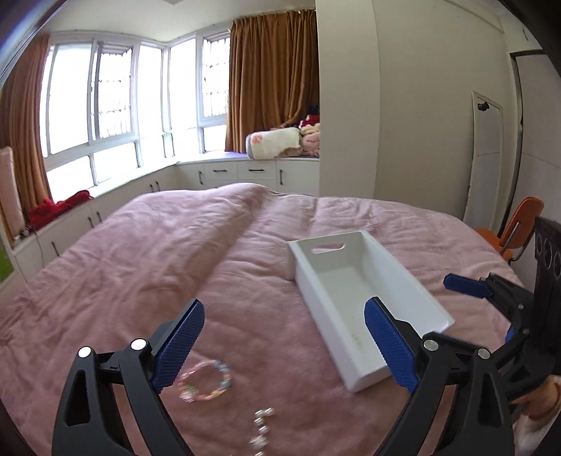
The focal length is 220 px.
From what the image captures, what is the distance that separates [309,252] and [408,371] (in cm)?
39.4

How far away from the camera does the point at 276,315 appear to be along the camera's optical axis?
381mm

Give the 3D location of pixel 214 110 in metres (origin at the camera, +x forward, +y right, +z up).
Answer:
(2.303, -0.883, 1.696)

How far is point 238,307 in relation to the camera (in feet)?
1.250

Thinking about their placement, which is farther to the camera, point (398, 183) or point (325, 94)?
point (398, 183)

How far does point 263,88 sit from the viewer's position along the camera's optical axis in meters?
1.815

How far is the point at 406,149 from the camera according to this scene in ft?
3.886

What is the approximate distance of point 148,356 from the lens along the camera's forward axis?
6.3cm

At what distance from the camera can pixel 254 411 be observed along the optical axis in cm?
22.8

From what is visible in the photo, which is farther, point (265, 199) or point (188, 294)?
point (265, 199)

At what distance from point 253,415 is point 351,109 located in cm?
146.1

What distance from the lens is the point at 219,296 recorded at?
401mm

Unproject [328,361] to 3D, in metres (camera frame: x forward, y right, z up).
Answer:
(0.305, 0.073, -0.192)

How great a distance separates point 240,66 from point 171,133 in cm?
133.9

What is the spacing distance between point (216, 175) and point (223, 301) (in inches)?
68.75

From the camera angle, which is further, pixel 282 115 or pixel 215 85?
pixel 215 85

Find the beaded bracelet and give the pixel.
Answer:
(205, 381)

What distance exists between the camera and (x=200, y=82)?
1.972 metres
